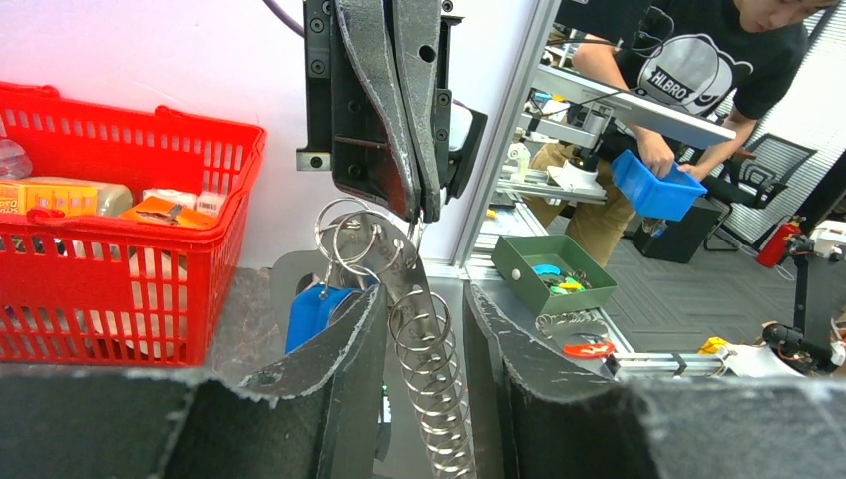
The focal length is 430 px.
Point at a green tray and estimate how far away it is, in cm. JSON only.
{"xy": [571, 256], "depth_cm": 99.7}
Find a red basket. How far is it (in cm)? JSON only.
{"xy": [116, 283], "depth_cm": 45.0}
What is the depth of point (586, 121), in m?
0.871
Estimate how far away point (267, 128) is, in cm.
68.5
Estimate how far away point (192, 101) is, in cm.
64.5
